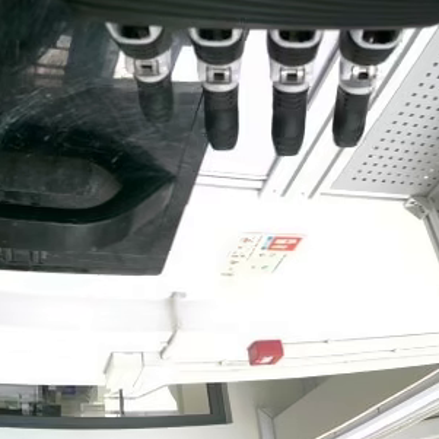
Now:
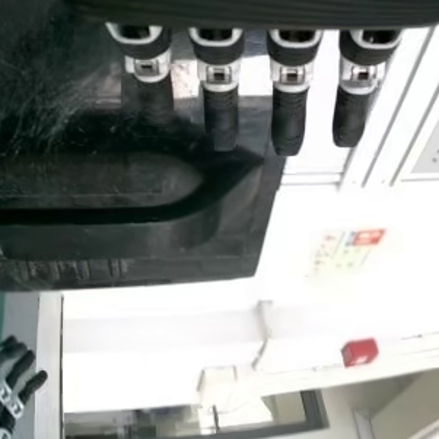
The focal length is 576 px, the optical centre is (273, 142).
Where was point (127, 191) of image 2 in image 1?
[53, 191]
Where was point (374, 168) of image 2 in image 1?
[295, 180]
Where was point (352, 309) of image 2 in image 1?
[262, 310]
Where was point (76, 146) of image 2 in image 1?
[13, 149]
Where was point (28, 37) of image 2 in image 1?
out of view
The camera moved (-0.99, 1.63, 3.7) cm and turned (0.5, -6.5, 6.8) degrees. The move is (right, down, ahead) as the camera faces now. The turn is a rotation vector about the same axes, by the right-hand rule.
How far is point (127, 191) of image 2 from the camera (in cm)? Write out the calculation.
Match in image 1: (53, 191)
Lens distortion: too large to triangulate
Depth by eye ≈ 24.8 cm
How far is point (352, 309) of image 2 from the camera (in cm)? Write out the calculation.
Match in image 1: (262, 310)
Lens distortion: too large to triangulate
Depth by eye ≈ 141.1 cm
